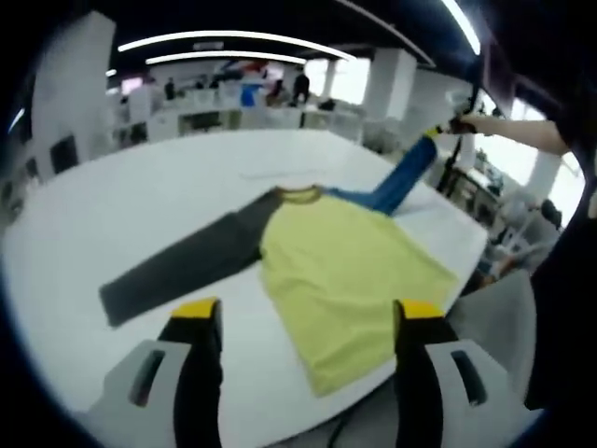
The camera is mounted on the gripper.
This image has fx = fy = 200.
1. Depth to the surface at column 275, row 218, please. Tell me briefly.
It's roughly 42.0 centimeters from the lens.
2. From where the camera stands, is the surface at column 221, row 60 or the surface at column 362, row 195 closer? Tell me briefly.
Pretty sure it's the surface at column 362, row 195.
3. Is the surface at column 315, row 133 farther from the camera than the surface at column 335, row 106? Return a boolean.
false
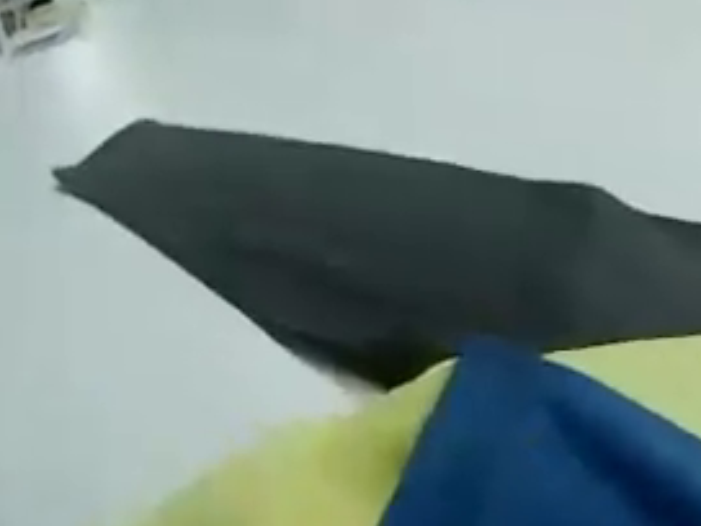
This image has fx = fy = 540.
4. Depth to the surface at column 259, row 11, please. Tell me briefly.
It's roughly 64.7 centimeters from the lens.
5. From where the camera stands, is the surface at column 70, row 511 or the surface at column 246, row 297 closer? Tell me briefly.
Pretty sure it's the surface at column 70, row 511.
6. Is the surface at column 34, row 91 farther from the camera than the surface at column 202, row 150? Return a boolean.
true
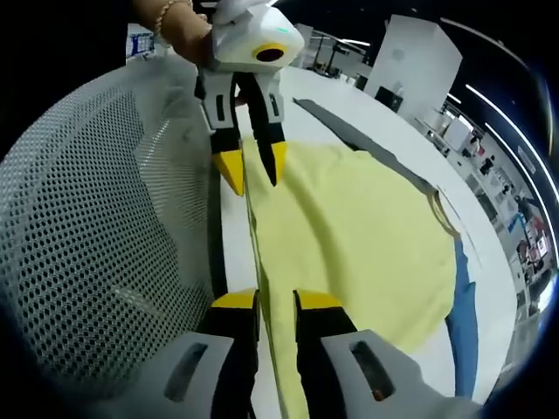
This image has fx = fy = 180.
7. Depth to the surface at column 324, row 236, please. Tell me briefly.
It's roughly 19.1 centimeters from the lens.
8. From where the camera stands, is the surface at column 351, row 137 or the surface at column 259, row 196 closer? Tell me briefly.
Pretty sure it's the surface at column 259, row 196.
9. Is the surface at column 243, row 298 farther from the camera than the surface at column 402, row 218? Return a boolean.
false
